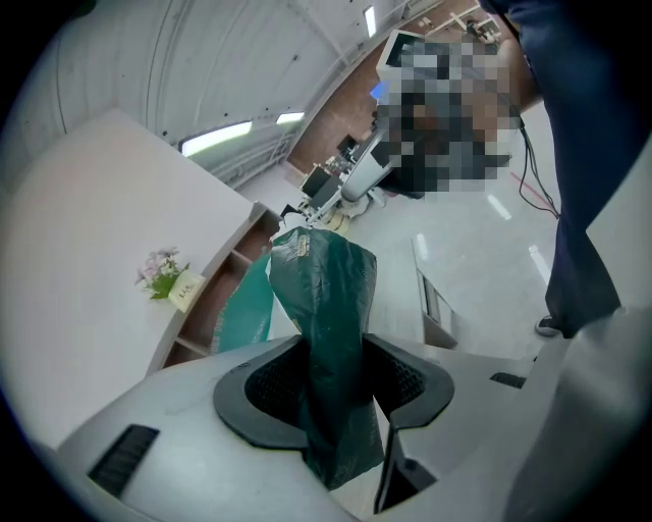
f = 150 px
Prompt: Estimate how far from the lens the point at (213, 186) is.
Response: Approximately 0.631 meters

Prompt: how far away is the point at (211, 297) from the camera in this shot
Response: Approximately 0.481 meters

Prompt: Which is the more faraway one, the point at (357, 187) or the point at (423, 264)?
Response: The point at (423, 264)

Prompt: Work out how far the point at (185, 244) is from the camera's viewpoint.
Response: Approximately 0.479 meters

